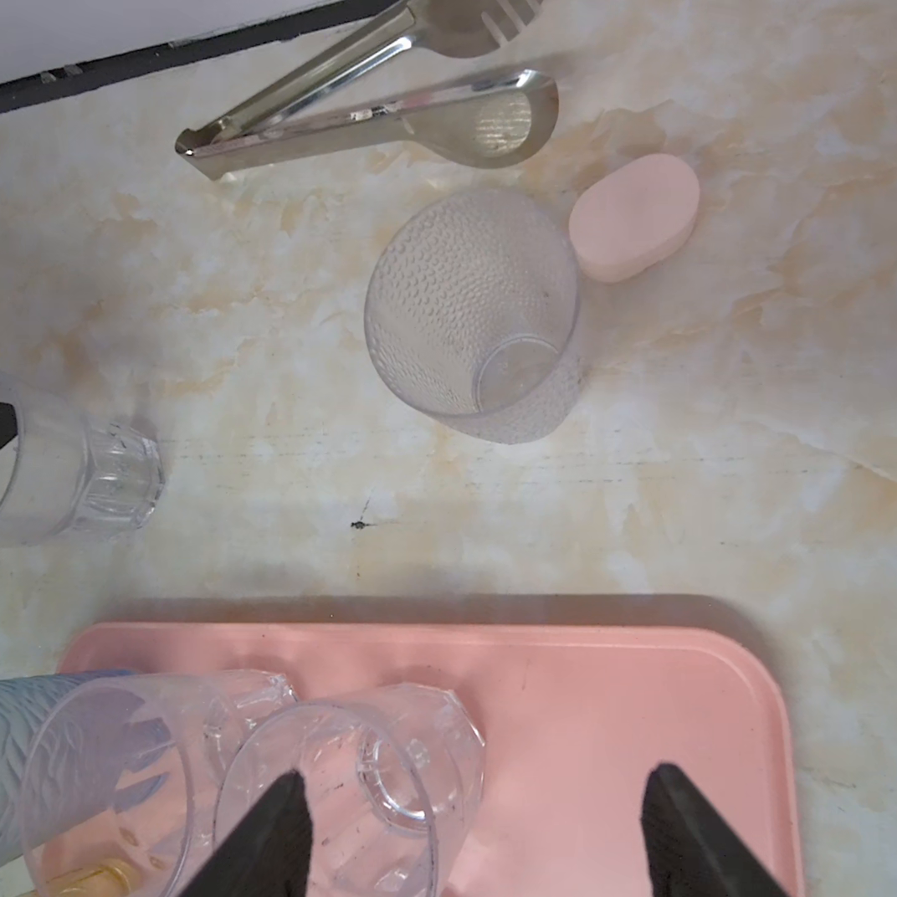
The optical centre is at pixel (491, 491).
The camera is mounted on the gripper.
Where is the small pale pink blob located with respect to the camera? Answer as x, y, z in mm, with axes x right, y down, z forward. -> [71, -110, 253]
